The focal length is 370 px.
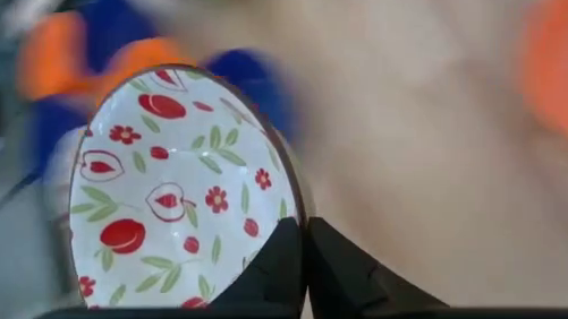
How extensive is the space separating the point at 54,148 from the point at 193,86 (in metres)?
0.46

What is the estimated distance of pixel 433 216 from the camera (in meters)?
0.28

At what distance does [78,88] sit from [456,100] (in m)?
0.47

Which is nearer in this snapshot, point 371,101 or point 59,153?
point 371,101

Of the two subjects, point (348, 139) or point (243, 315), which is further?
point (348, 139)

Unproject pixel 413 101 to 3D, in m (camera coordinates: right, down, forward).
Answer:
(0.103, -0.047, 0.300)

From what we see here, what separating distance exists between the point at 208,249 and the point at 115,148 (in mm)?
58

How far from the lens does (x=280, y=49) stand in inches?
14.76

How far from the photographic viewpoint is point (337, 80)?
1.106 ft

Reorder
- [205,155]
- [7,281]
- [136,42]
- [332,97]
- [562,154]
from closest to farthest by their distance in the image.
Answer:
[205,155] < [562,154] < [332,97] < [136,42] < [7,281]

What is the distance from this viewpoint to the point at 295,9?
14.73 inches

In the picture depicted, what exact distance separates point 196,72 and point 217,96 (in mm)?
11

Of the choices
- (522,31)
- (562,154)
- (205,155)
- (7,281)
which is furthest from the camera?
(7,281)

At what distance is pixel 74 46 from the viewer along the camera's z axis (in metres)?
0.51

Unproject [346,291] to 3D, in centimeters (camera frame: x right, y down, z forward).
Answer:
(1.1, 2.3, 6.4)

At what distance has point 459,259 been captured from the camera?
26.4 centimetres

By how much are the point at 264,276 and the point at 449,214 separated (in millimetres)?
240

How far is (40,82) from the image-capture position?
0.54 m

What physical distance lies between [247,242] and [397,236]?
180 mm

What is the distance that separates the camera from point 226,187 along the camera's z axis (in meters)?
0.15

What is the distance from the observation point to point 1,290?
22.68 inches

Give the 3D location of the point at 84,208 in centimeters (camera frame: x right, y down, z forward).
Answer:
(-8.5, 2.1, 15.1)

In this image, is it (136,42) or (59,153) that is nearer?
(136,42)
